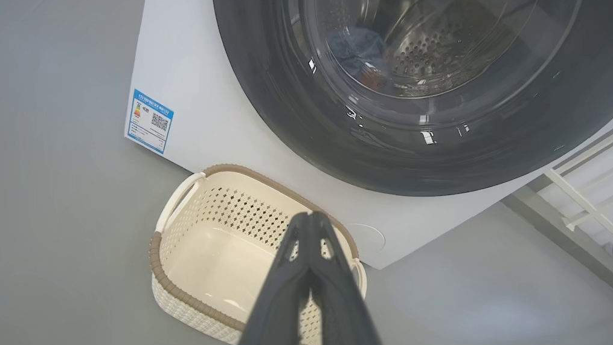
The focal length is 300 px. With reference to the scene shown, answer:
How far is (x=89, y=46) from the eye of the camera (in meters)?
0.597

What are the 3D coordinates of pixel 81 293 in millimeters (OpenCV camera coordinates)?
(-288, 156, 383)

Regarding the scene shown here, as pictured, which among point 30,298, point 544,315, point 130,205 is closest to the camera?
point 30,298

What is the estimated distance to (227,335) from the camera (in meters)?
0.350

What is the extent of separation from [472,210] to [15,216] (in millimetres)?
677

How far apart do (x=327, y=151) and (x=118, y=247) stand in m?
0.335

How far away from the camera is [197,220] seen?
515mm

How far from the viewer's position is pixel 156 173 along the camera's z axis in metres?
0.545

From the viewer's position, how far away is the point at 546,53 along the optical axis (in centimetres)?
32.4

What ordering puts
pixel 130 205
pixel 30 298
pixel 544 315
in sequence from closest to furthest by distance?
1. pixel 30 298
2. pixel 130 205
3. pixel 544 315

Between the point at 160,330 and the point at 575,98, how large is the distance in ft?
1.929

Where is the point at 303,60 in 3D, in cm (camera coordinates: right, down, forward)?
(-0.3, -14.4, 37.7)

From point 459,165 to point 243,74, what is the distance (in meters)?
0.308

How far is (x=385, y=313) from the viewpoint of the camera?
615 millimetres

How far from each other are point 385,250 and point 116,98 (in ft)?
1.998

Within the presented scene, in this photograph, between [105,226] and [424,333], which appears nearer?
[105,226]

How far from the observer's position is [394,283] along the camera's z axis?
2.245 feet

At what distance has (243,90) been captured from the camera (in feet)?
1.281

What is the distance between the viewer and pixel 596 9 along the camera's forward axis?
0.270 m

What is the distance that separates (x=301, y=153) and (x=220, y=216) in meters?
0.205

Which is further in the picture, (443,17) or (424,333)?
(424,333)

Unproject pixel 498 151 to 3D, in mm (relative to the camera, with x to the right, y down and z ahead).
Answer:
(248, -26, 368)

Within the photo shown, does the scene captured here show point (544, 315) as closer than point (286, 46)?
No
